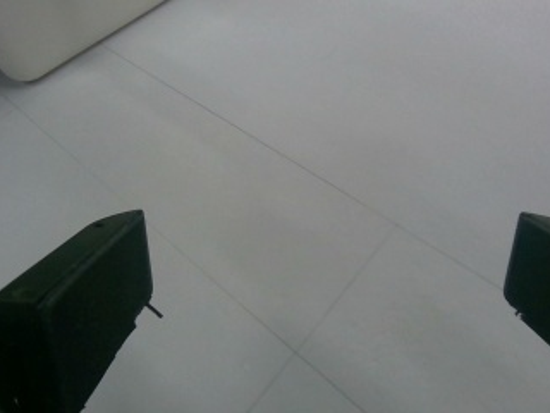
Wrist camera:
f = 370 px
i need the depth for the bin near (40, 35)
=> 12.2 inches
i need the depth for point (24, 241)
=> 9.8 inches
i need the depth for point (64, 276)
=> 2.5 inches
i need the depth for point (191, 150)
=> 10.6 inches
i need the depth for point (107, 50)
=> 13.6 inches
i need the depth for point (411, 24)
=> 12.2 inches
